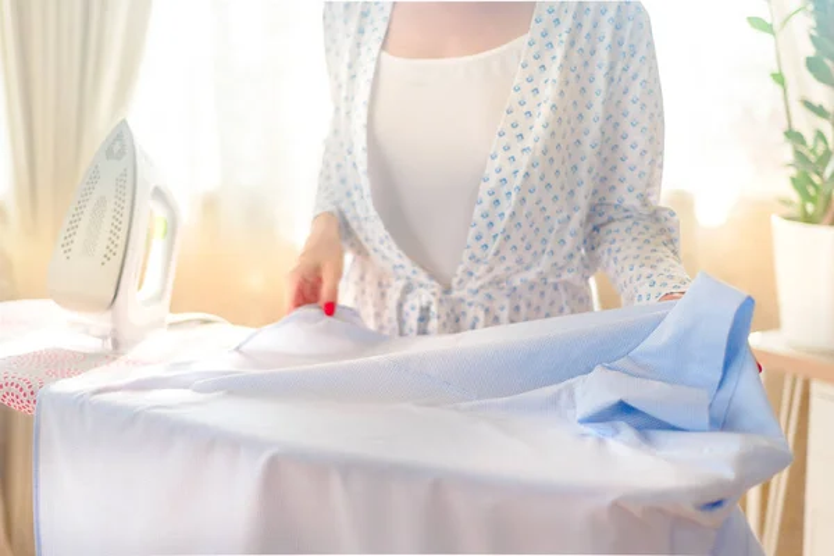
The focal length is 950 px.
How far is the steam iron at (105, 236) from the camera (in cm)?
109.7
